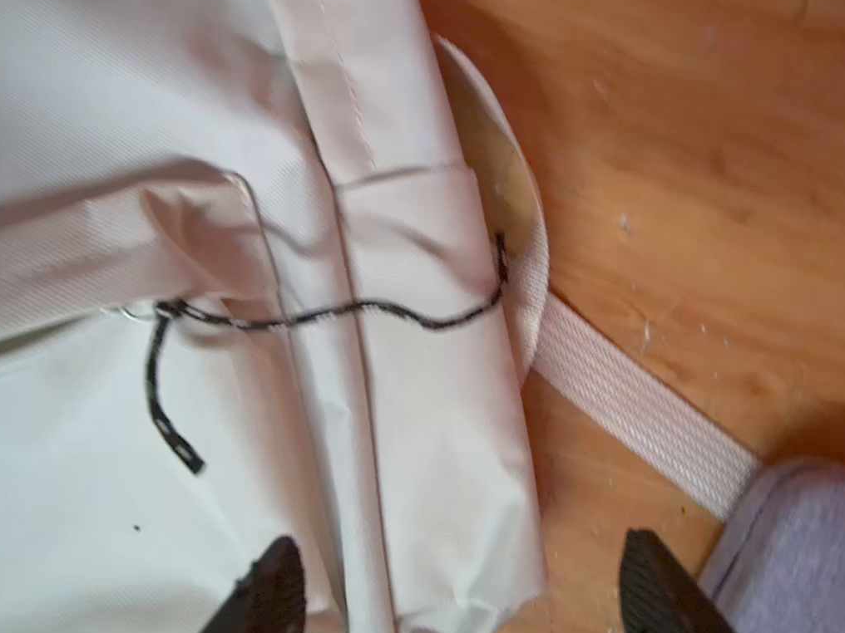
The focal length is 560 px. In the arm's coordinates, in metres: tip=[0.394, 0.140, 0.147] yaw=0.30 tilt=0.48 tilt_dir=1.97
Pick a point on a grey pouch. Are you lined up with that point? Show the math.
Grey pouch: pixel (819, 568)
Where the gripper would land: (475, 401)
Gap right in the image ≈ 0.115 m
Gap up in the image ≈ -0.053 m
Image right, in the arm's axes = (cos(yaw), sin(yaw)) = (cos(0.30), sin(0.30)) = (0.955, 0.296)
Image up, in the arm's axes = (-sin(yaw), cos(yaw)) = (-0.296, 0.955)
Move = gap right × image right + gap up × image up = 0.115 × (0.955, 0.296) + (-0.053) × (-0.296, 0.955) = (0.126, -0.017) m
Goal = tip + move = (0.394, 0.140) + (0.126, -0.017) = (0.520, 0.123) m
Distance to move = √(0.126² + (-0.017)²) = 0.127 m
Lined up (within 0.02 m)? 0.127 ≥ 0.02, so no
